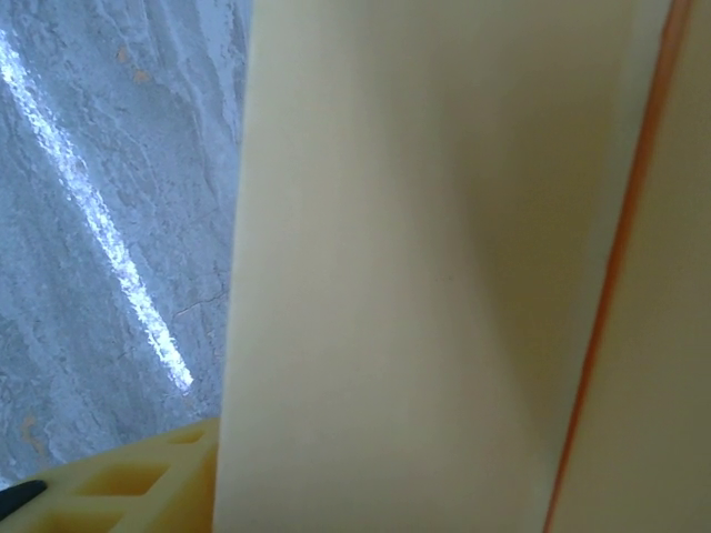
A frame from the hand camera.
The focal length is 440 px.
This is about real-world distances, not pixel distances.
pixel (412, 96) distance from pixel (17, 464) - 189 mm.
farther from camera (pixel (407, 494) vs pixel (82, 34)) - Pixel (82, 34).
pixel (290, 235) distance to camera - 46 mm.
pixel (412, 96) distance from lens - 45 mm.
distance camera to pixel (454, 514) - 54 mm.
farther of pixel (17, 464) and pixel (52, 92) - Pixel (17, 464).
